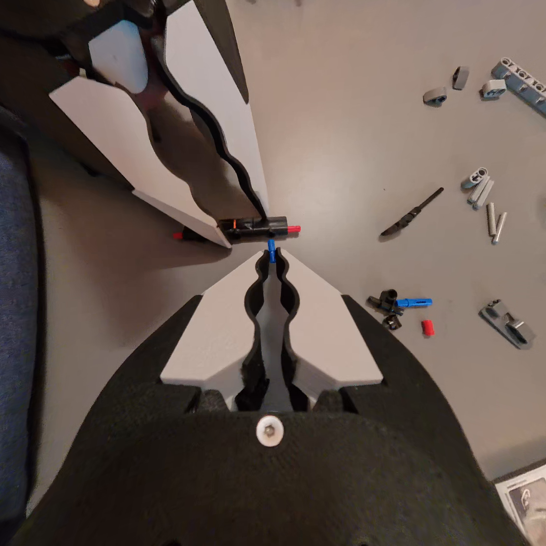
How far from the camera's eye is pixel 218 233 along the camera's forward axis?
0.473 ft

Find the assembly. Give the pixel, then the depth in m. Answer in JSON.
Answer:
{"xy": [256, 227], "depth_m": 0.158}

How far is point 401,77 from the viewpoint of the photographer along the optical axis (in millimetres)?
186

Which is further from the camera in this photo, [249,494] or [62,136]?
[62,136]

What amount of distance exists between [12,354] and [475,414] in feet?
0.936

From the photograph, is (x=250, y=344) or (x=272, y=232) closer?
(x=250, y=344)

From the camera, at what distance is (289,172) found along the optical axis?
0.569 feet

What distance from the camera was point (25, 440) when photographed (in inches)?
5.43

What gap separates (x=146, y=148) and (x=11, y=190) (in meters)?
0.122

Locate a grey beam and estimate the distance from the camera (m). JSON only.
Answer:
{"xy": [523, 85], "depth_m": 0.179}

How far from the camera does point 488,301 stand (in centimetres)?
16.0

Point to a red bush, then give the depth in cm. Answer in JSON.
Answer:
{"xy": [427, 328], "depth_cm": 15.2}

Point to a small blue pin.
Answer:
[271, 250]

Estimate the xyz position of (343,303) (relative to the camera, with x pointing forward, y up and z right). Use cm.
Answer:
(9.0, -1.2, 2.8)

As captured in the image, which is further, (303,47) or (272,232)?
(303,47)

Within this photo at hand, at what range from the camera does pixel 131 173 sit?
10.9 cm

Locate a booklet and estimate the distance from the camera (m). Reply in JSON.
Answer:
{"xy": [523, 502], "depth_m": 0.134}

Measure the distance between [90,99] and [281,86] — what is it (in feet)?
0.478

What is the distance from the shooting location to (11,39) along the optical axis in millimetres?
78

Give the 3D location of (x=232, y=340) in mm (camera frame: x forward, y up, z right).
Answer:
(75, -22, -13)

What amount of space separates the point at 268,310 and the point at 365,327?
0.282 ft

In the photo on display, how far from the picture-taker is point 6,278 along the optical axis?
0.442 feet
